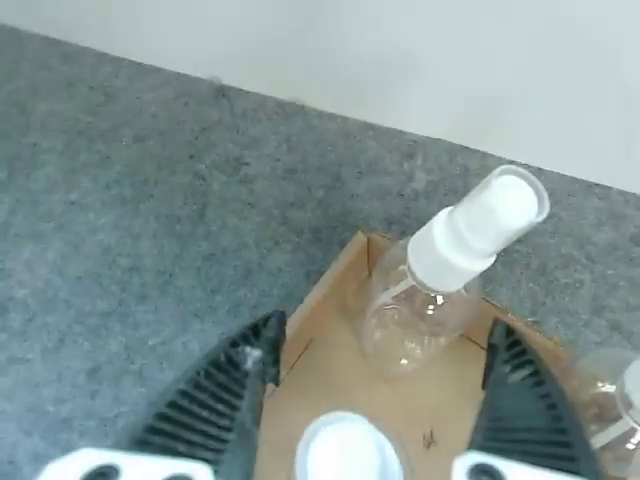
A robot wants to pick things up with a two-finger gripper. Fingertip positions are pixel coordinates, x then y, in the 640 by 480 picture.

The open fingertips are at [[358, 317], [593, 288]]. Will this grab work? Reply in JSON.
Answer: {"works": false, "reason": "slips"}

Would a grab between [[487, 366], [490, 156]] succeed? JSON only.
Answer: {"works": true}

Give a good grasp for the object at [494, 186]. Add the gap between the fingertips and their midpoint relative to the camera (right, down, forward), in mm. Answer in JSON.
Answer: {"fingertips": [[436, 192], [488, 315]], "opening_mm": 44, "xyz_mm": [41, 3, 142]}

